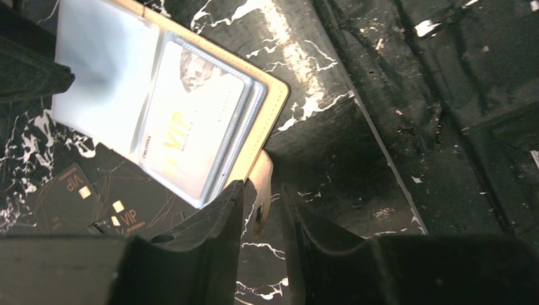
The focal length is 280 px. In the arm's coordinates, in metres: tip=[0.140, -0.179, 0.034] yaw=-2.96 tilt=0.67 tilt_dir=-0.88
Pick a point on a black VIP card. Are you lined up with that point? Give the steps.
Black VIP card: pixel (66, 206)
Where the gripper would land if it went straight down: (266, 180)
Gap right in the picture: about -0.211 m
Gap up in the picture: about -0.066 m
Picture right, in the arm's axes = (cos(yaw), sin(yaw)) = (cos(-2.96), sin(-2.96)) = (-0.984, -0.181)
Picture up, in the arm's axes = (-sin(yaw), cos(yaw)) = (0.181, -0.984)
Move = gap right * picture right + gap up * picture up = -0.211 * (-0.984, -0.181) + (-0.066) * (0.181, -0.984) = (0.196, 0.103) m
New position = tip + move = (0.140, -0.179) + (0.196, 0.103) = (0.336, -0.076) m
Distance to move = sqrt(0.196^2 + 0.103^2) = 0.221 m
Lined up (within 0.02 m)? 0.221 >= 0.02, so no
